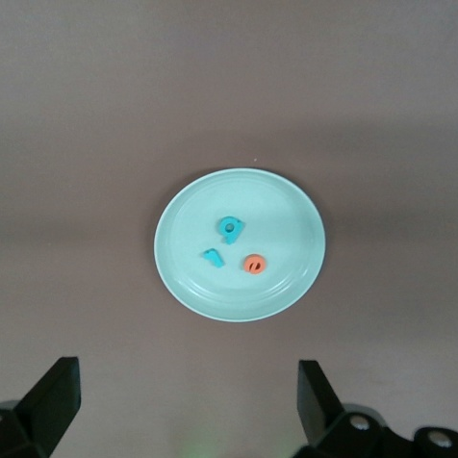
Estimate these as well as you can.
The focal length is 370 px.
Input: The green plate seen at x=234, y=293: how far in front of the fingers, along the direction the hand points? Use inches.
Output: 12 in
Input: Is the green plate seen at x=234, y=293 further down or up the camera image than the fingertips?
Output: up
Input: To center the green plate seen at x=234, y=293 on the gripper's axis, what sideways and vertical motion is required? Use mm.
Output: right by 36 mm / down by 55 mm
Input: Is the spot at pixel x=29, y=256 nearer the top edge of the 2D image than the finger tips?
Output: yes
